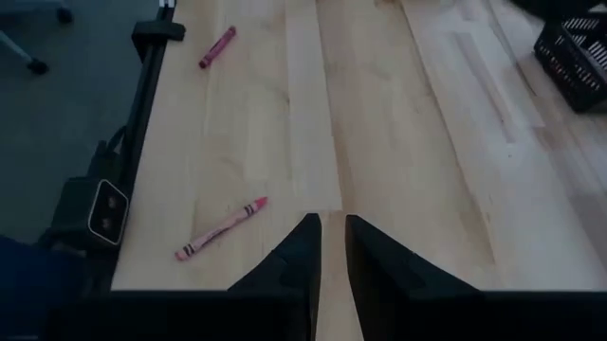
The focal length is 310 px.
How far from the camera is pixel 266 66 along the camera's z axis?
0.383m

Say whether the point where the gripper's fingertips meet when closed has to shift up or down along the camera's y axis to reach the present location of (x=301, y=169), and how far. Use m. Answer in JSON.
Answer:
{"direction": "up", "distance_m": 0.022}

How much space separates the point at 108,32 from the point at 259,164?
1.701 m

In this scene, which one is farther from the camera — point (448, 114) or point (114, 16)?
point (114, 16)

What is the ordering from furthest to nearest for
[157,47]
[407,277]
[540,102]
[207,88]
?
1. [540,102]
2. [157,47]
3. [207,88]
4. [407,277]

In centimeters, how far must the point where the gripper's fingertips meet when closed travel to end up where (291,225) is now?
18.0

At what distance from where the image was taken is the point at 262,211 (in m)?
0.289

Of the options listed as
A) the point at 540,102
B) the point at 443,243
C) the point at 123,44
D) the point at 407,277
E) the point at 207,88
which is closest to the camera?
the point at 407,277

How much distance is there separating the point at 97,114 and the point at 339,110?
1.317 metres

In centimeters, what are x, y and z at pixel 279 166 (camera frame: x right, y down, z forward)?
(-2.7, -0.7, 31.5)

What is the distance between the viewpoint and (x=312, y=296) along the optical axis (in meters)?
0.072

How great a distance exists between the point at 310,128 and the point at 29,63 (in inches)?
64.78

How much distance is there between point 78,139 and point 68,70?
1.359 feet

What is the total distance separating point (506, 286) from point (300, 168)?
0.220 metres

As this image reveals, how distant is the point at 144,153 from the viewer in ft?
1.004

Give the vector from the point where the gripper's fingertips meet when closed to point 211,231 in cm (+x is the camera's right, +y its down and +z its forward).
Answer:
(-9.3, 3.3, 16.2)

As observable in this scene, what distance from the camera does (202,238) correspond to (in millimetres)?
266

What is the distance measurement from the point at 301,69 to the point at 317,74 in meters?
0.021

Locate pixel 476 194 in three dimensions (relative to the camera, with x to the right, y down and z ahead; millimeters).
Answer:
(179, 23, 323)

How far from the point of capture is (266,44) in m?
0.404

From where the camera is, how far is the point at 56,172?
45.09 inches

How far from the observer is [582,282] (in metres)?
0.288

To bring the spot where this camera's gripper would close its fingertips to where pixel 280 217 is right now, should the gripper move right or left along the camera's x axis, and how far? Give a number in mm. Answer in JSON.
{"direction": "left", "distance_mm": 34}

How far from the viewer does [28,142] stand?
3.924ft

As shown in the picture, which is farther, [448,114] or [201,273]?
[448,114]

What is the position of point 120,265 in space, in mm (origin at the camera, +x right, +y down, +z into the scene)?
(-152, 76, 253)

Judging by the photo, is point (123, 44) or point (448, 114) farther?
point (123, 44)
